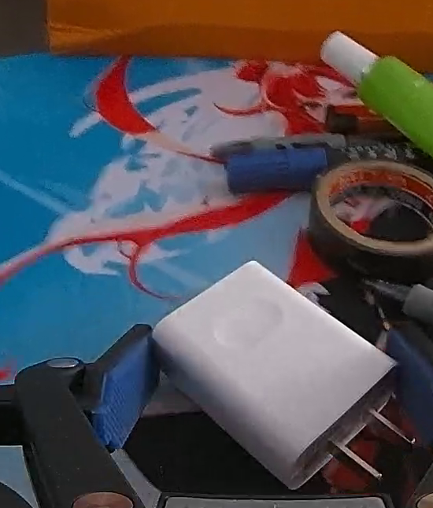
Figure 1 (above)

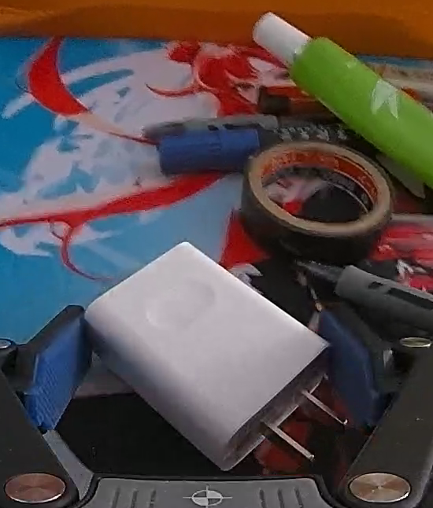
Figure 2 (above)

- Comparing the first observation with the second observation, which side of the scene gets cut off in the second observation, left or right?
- Left.
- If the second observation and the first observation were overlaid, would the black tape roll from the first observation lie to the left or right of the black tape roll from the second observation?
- Right.
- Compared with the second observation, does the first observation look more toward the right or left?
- Left.
